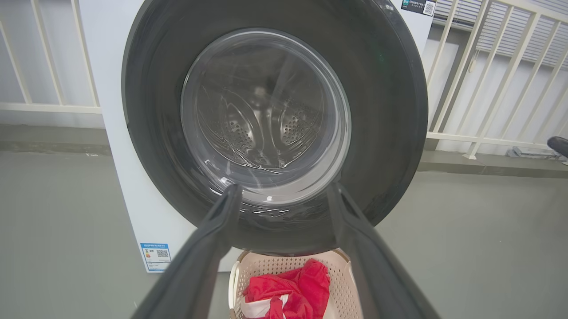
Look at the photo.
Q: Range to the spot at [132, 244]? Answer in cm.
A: ~64.1cm
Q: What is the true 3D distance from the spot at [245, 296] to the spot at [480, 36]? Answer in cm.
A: ~171.1cm
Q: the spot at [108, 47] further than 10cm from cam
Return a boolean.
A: true
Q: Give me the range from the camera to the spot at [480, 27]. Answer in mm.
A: ~1150mm
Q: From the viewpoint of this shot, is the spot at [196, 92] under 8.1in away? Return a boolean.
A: false
